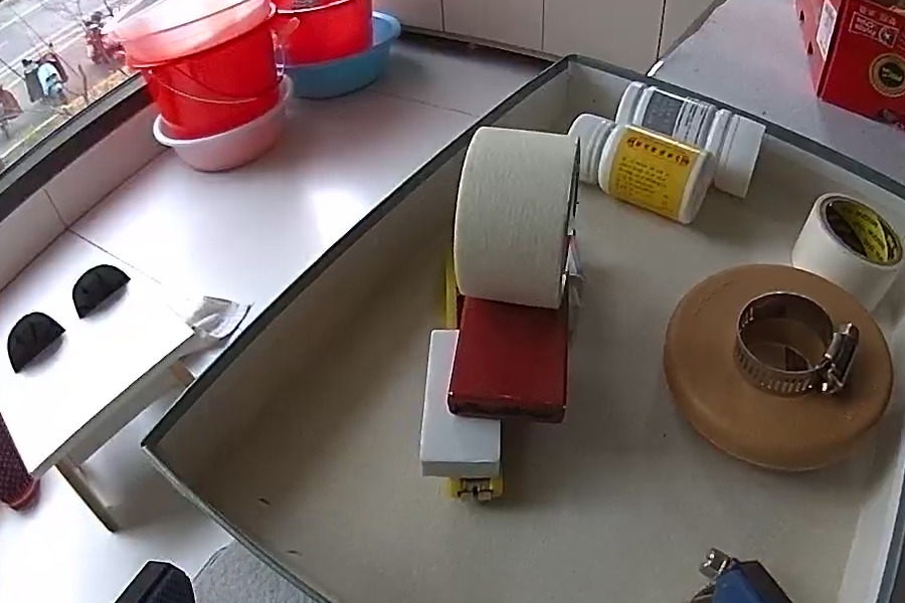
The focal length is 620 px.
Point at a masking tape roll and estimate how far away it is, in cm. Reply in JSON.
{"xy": [855, 260], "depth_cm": 20.5}
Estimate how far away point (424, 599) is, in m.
0.17
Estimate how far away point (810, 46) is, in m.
0.38
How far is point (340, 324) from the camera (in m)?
0.22
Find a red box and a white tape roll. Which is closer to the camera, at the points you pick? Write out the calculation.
Red box: pixel (888, 56), depth ≈ 29.4 cm
White tape roll: pixel (519, 179), depth ≈ 16.6 cm
Comparison: 16.6 < 29.4
Answer: white tape roll
